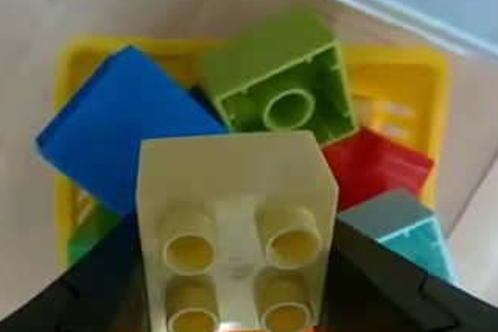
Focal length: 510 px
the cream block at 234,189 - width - 3.1 centimeters
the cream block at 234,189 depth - 8.1 centimeters
